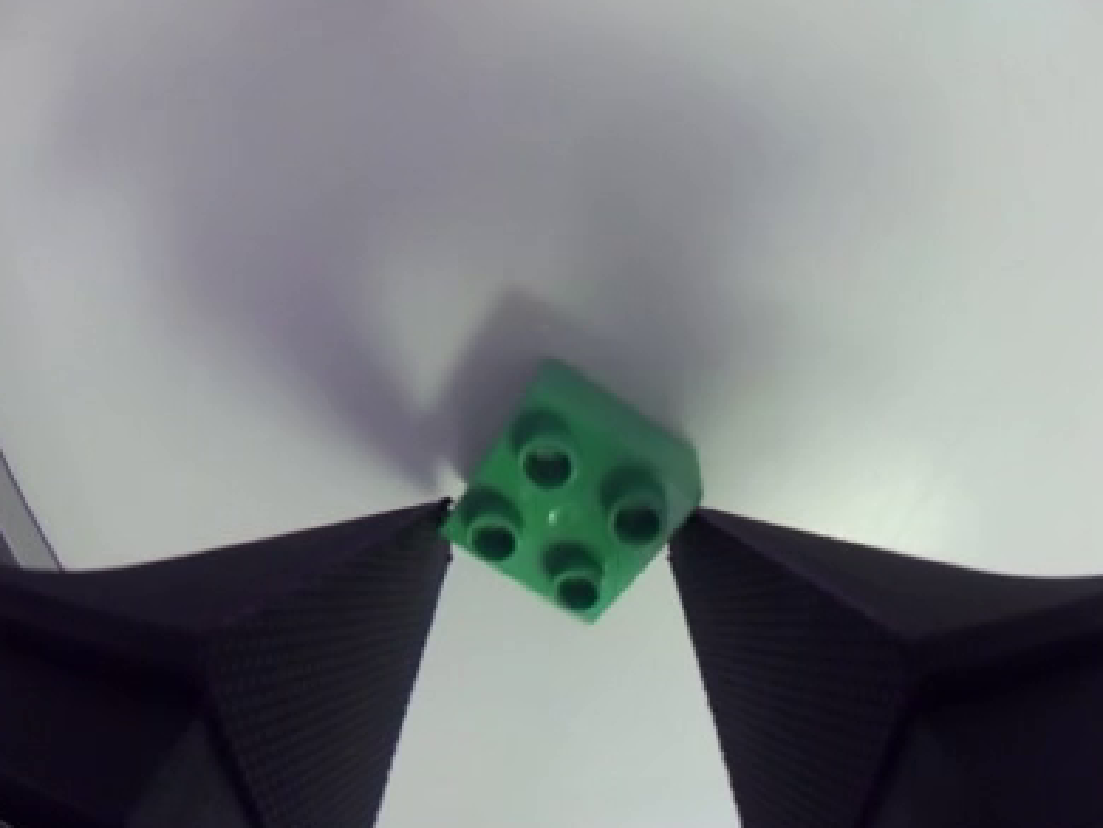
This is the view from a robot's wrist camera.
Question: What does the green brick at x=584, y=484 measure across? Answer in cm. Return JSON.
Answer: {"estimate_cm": 3.5}

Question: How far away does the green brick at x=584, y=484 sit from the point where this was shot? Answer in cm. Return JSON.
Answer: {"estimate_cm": 11.5}

